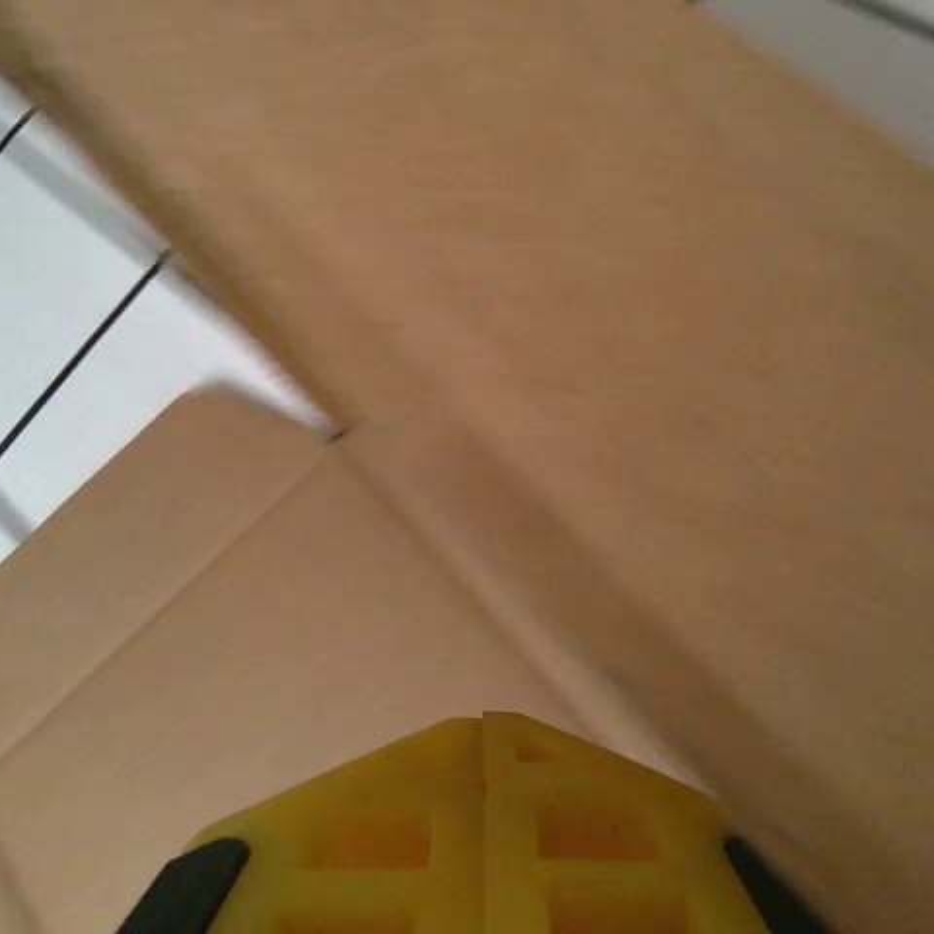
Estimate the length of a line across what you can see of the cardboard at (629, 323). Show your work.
Actual size ≈ 18.1 cm
Endpoints: (436, 552), (822, 96)
Size in the image = √((822 - 436)² + (552 - 96)²) = 597 px
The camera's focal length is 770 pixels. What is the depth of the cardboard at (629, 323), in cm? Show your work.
Depth = focal length × actual size / size in the image = 770 × 18.1 / 597 = 23.3 cm
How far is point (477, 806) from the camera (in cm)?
6.8
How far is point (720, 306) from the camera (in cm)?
22.4
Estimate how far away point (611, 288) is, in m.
0.233
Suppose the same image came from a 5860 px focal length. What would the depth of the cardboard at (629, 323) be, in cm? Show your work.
Depth = focal length × actual size / size in the image = 5860 × 18.1 / 597 = 177.7 cm
